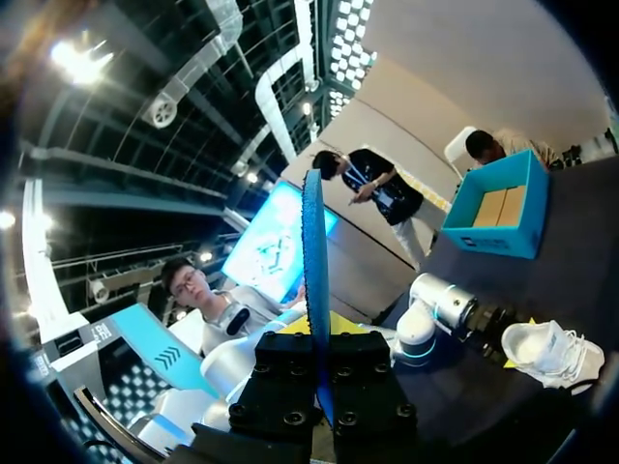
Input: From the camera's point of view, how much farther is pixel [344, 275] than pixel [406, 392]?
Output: 1598 mm
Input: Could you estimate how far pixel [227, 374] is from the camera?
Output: 288 mm
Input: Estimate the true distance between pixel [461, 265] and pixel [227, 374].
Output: 797 mm
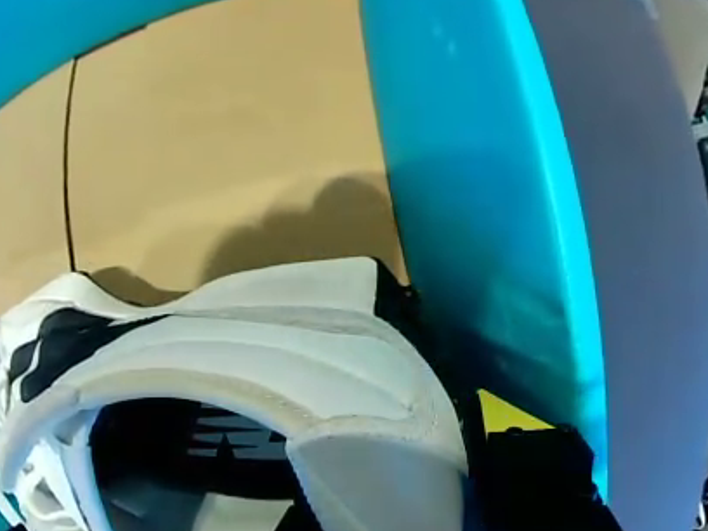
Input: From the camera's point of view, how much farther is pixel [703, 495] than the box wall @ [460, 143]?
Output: 459 mm
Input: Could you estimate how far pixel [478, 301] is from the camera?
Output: 115 mm
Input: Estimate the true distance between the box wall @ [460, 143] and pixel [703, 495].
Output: 1344 mm
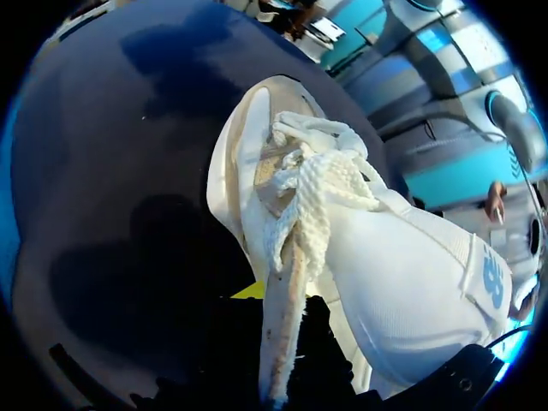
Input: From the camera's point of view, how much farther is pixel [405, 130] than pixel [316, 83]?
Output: 539 mm
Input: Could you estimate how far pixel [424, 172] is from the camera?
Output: 1668 mm
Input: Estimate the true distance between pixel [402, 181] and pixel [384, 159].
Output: 92 mm
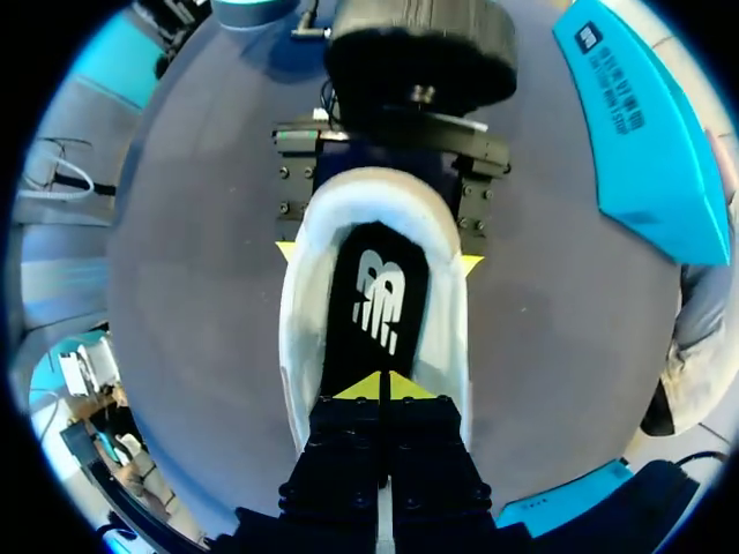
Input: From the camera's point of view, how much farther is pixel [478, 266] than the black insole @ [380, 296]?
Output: 41 mm
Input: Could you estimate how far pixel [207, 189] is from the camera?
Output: 173 mm
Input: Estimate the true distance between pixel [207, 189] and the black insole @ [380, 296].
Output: 195 mm
